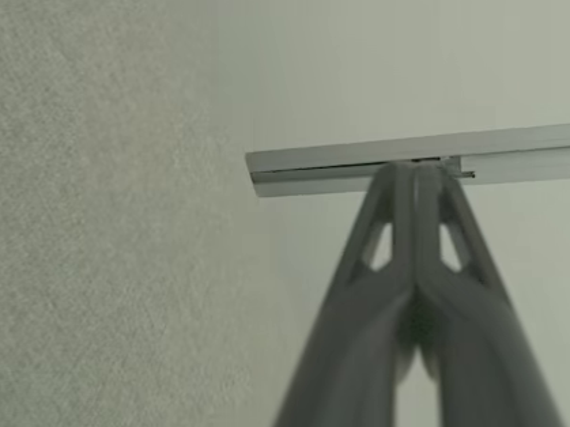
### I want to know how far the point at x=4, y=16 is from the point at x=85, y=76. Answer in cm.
4.3

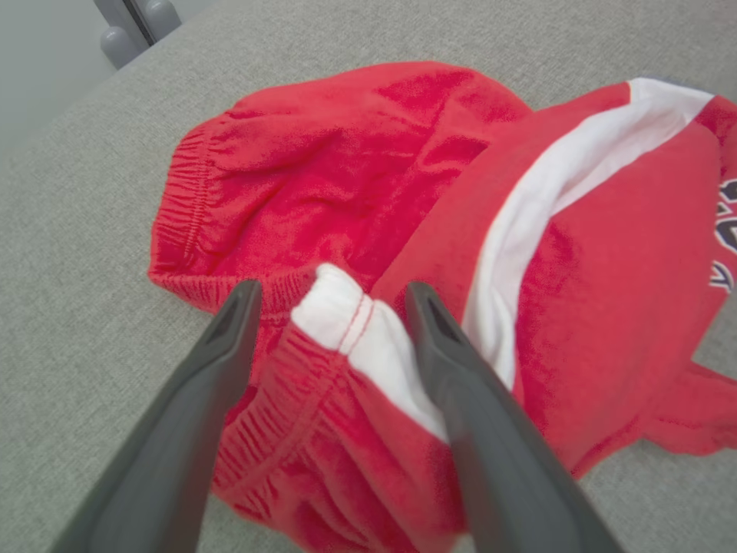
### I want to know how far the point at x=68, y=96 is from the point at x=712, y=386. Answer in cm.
64.8

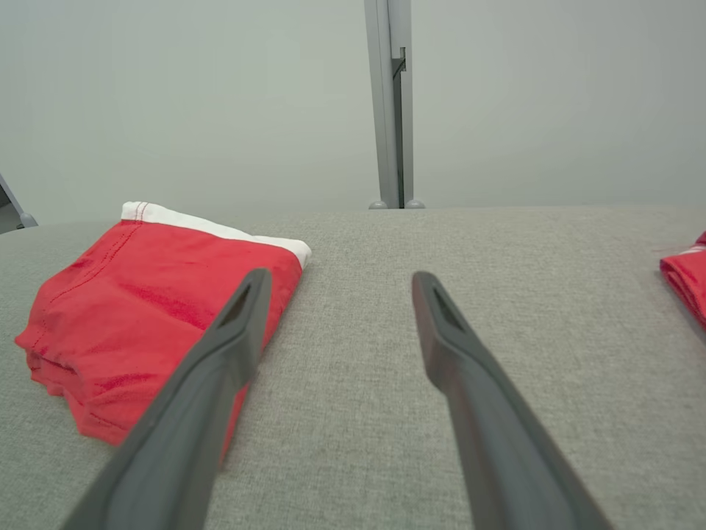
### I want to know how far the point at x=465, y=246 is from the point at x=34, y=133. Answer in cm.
99.3

